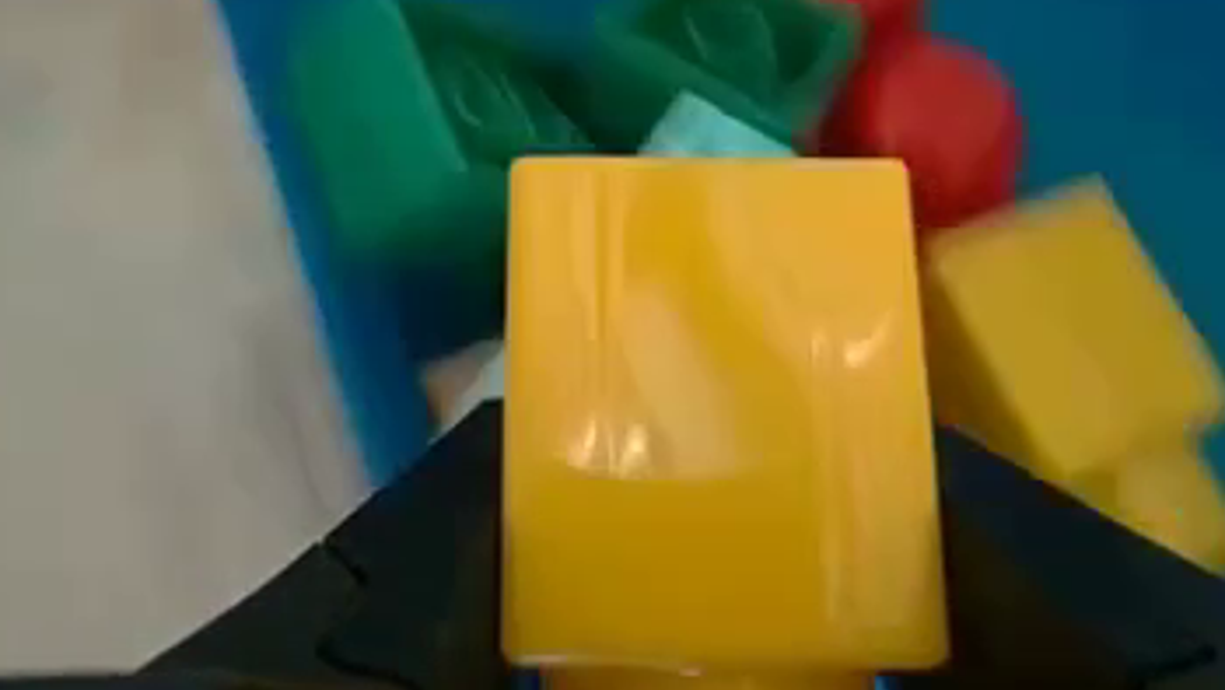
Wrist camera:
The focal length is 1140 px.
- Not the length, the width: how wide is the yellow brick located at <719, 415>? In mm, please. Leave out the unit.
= 31
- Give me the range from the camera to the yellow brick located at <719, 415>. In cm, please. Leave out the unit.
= 8.2
